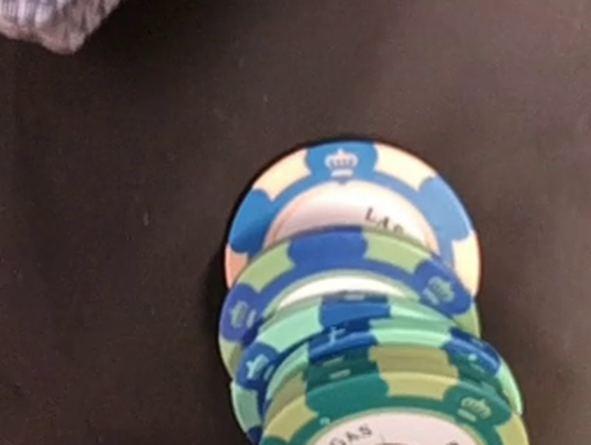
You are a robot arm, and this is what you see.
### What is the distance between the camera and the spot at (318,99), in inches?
3.6 inches, roughly.

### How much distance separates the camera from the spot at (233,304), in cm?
Looks like 8.6 centimeters.

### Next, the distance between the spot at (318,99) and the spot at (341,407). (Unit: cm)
I get 4.7 centimeters.

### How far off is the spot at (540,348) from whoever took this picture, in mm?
92 millimeters from the camera.

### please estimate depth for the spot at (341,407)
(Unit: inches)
It's about 2.7 inches away.

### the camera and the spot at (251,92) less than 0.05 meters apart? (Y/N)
N

